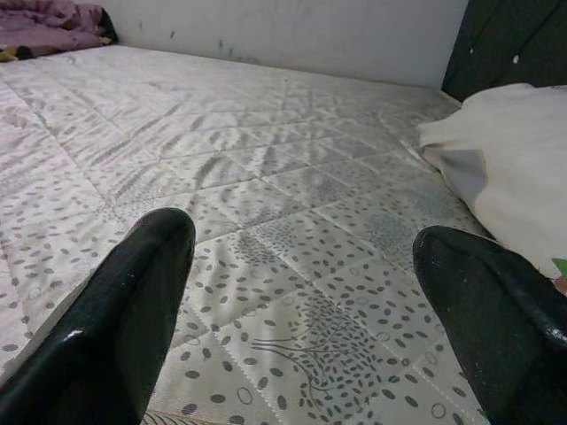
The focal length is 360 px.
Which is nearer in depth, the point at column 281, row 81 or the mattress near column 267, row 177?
Of the mattress near column 267, row 177 and the point at column 281, row 81, the one nearer the lens is the mattress near column 267, row 177.
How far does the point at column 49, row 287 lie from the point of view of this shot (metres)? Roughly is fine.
From where the picture was taken, the point at column 49, row 287 is about 0.28 metres away.
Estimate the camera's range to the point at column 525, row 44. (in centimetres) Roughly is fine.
The camera sees the point at column 525, row 44 at a depth of 88 centimetres.
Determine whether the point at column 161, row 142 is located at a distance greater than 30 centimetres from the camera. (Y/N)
Y
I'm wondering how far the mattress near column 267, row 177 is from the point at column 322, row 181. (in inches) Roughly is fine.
The distance of the point at column 322, row 181 from the mattress near column 267, row 177 is about 3 inches.
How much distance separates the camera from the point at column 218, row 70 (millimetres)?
Relative to the camera, the point at column 218, row 70 sits at a depth of 1153 millimetres.
